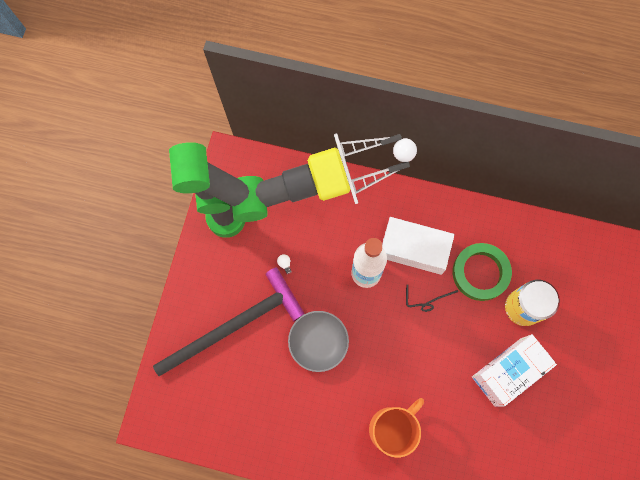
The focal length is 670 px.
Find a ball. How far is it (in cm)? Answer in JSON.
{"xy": [405, 150], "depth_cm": 112.8}
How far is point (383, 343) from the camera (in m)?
1.323
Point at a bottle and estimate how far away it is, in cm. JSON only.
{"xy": [369, 263], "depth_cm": 118.6}
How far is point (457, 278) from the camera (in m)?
1.328
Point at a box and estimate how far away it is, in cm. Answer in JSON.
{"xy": [514, 371], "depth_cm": 122.8}
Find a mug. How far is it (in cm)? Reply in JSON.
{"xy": [396, 430], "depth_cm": 128.0}
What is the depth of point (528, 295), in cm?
123.2
